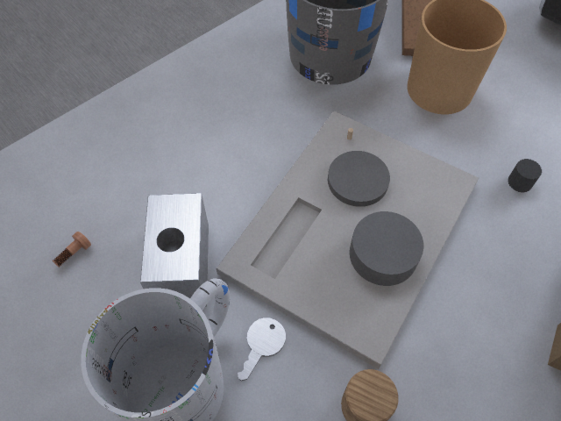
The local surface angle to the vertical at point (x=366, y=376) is 90 deg.
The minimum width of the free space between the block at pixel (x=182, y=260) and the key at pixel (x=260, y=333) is 0.04m.
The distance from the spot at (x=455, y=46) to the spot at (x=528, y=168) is 0.14m.
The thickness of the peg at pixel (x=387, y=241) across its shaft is 0.05m.
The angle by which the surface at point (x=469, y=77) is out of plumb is 3 deg.
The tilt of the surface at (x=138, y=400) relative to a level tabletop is 0 deg.
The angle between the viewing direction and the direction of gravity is 31 deg.
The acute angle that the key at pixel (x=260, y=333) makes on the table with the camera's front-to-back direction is 12 deg.
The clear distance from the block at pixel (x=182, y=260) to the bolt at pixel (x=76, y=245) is 0.05m.
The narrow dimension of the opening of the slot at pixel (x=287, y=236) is 0.02m.
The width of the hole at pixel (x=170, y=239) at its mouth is 0.02m.
